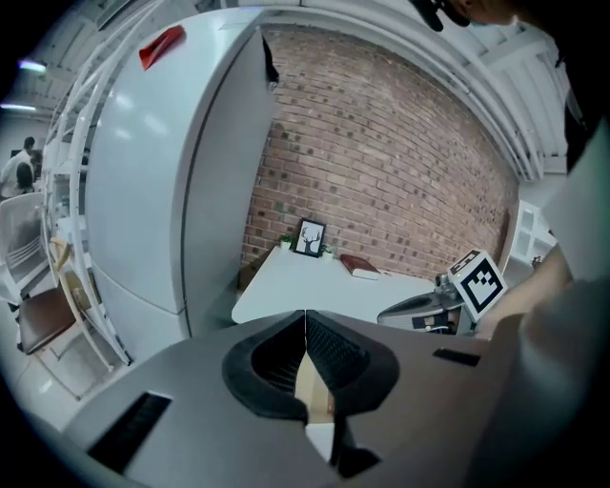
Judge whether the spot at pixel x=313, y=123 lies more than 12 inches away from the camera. yes
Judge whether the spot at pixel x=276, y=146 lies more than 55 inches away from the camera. no
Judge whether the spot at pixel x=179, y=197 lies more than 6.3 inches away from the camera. yes
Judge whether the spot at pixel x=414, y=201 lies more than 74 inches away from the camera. no
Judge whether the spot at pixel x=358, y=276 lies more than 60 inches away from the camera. no
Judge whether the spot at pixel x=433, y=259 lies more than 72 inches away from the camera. no
